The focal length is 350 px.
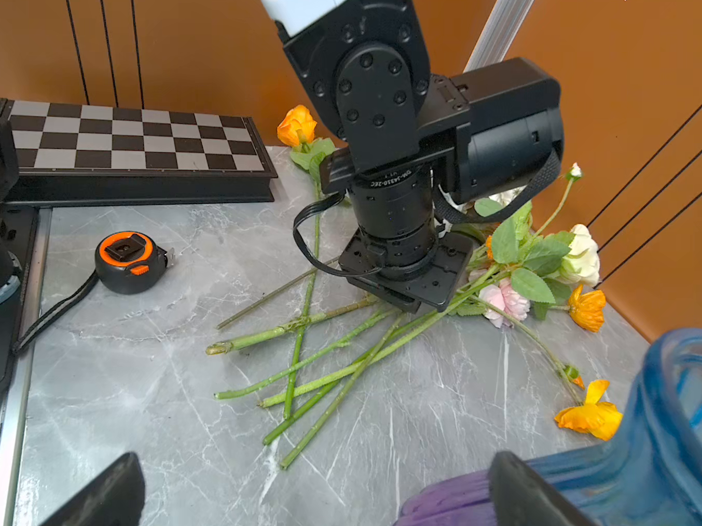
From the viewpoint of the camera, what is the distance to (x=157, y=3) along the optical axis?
44.7 cm

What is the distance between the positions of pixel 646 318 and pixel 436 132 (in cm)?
55.8

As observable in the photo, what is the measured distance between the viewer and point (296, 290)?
1.270 feet

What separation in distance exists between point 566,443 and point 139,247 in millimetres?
456

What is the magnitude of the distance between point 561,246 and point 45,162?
1.939ft

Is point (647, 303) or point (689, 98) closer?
point (689, 98)

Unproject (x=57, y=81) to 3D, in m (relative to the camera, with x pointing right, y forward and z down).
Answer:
(-0.410, 0.450, -0.237)

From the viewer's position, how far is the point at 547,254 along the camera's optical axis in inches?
17.36

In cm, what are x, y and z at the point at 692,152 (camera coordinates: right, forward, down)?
(44.5, 51.2, -13.5)

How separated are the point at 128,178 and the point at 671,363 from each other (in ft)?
1.488

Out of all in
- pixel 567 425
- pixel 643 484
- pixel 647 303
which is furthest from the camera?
pixel 647 303

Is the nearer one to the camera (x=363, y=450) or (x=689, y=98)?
(x=363, y=450)

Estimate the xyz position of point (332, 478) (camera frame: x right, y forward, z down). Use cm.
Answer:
(-1.6, 27.0, 15.8)

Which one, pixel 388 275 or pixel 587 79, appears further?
pixel 587 79

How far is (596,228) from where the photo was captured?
0.614 m

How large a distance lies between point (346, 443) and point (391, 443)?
0.041m

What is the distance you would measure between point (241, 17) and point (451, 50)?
407 mm

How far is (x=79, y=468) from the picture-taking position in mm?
219

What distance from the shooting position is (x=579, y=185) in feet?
2.067

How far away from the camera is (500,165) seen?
213 mm

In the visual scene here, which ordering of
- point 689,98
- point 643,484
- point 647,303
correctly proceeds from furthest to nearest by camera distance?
point 647,303 > point 689,98 > point 643,484

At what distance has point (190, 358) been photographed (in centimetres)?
29.6

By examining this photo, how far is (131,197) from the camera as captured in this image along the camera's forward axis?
390 mm
